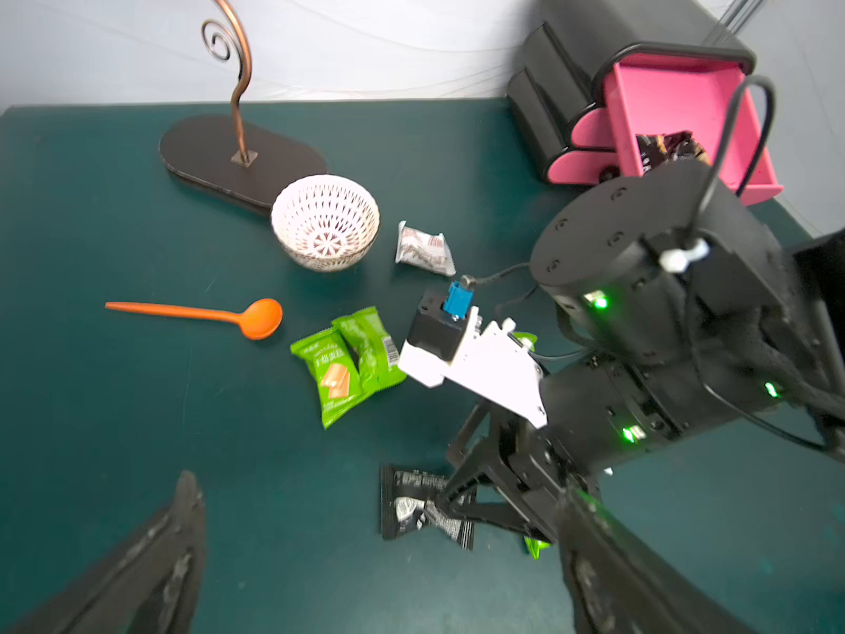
For alignment with the black packet at (411, 487), the direction of travel is right.
Only counting the approach direction, the black packet at (411, 487) is forward of the fingertip plane by 14.4cm.
